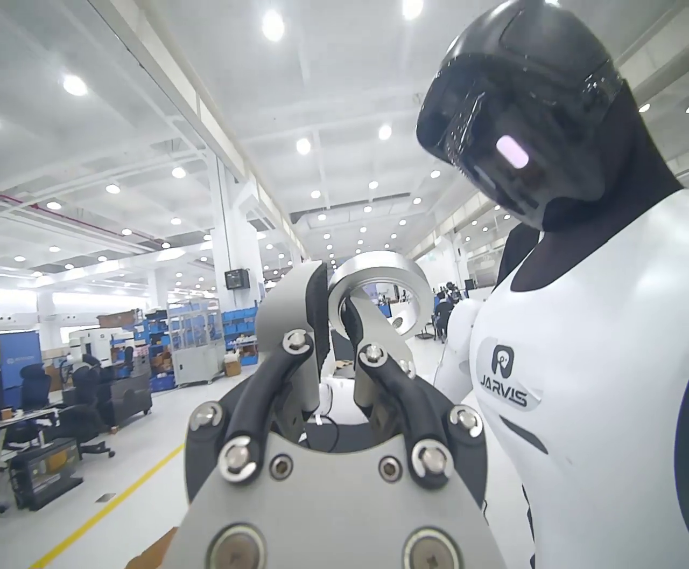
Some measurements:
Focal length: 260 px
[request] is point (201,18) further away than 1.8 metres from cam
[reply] yes
